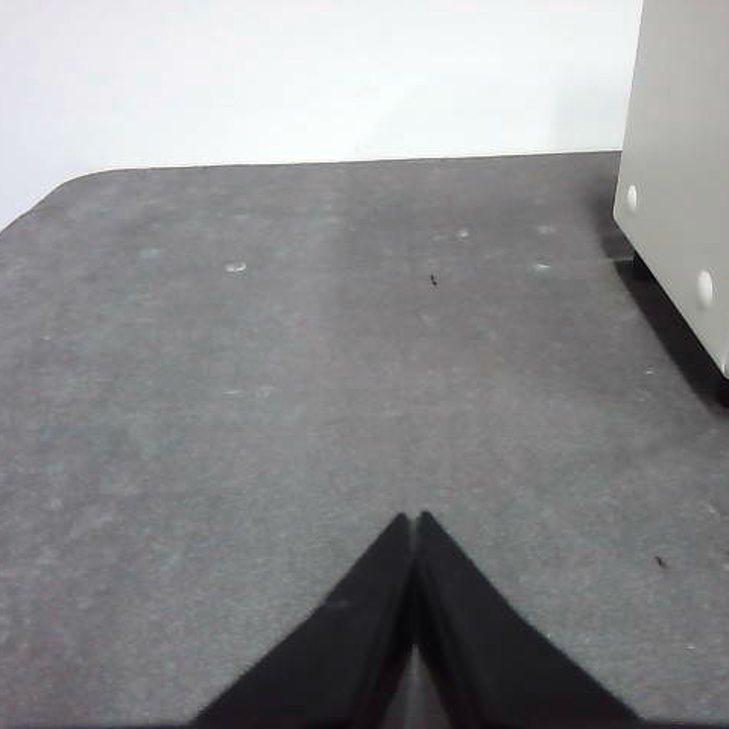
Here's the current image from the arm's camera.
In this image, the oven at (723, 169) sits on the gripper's right.
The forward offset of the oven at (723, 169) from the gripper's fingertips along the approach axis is 21.6 cm.
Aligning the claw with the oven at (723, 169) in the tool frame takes 13.7 cm to the right and 4.5 cm up.
